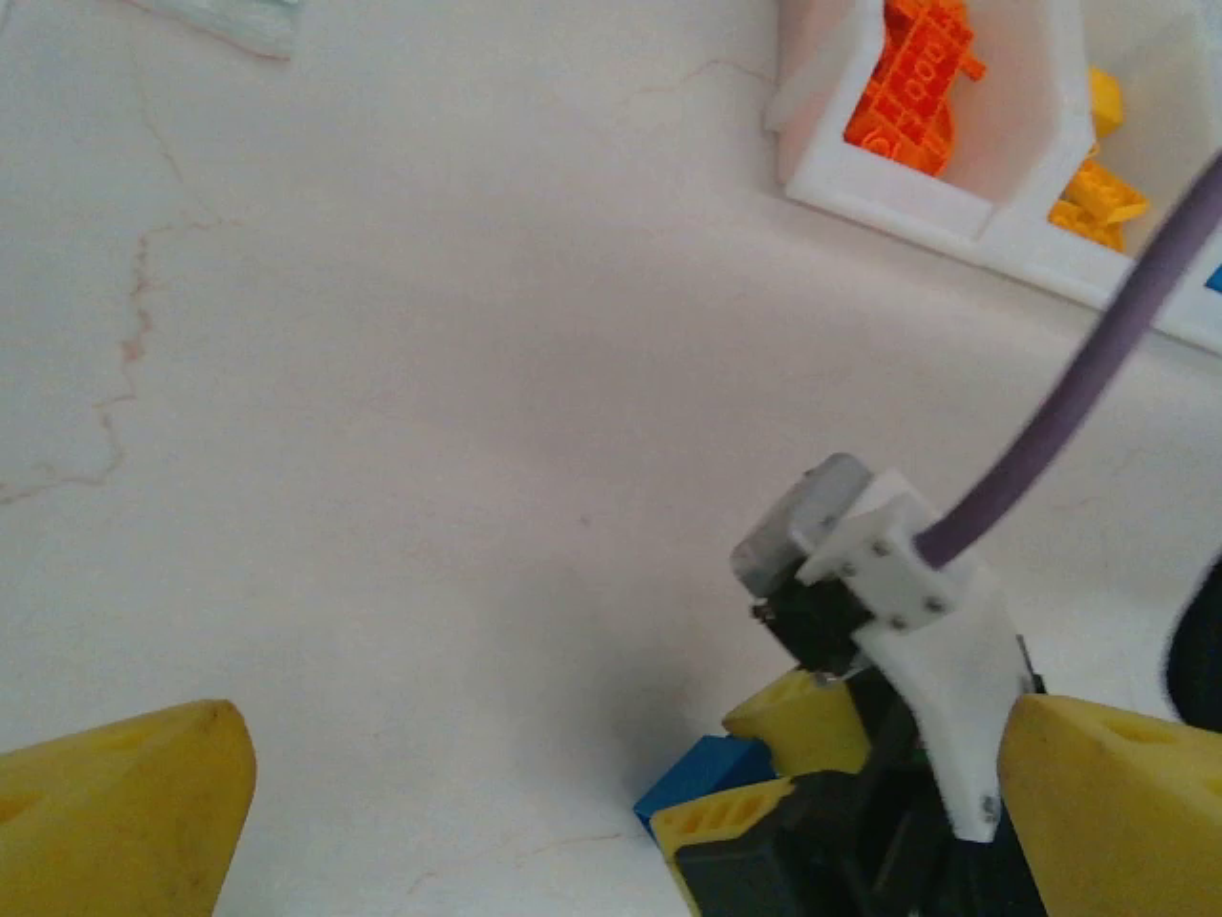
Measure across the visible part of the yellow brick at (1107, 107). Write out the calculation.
True size ≈ 3.6 cm
Edge pixels: (1104, 72), (1110, 133)
Size in the image = sqrt((1110 - 1104)^2 + (133 - 72)^2) = 61 px
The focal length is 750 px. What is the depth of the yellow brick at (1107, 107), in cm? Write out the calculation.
Depth = focal length * true size / size in the image = 750 * 3.6 / 61 = 44.3 cm
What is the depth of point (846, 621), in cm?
15.9
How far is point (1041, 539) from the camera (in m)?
0.383
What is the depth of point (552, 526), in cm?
28.4
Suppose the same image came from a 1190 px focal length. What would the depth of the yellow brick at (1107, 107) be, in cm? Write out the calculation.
Depth = focal length * true size / size in the image = 1190 * 3.6 / 61 = 70.2 cm
